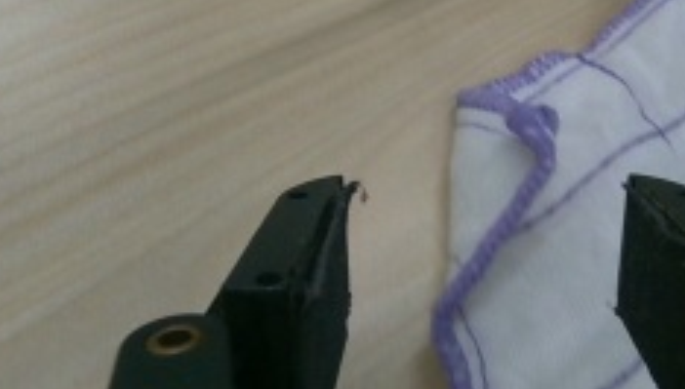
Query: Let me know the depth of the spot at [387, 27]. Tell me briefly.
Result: 7.3 in from the camera.
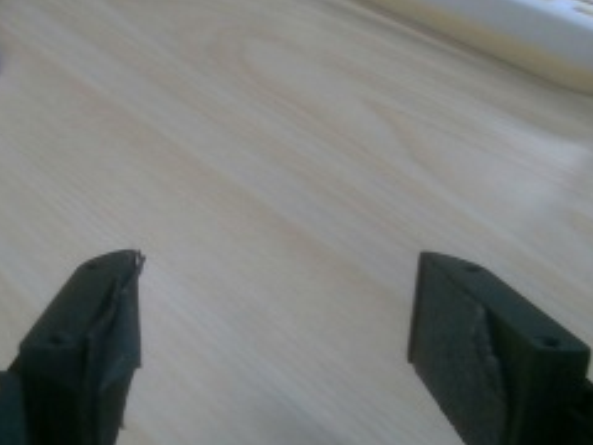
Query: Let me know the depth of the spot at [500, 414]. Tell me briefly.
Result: 3.0 in from the camera.
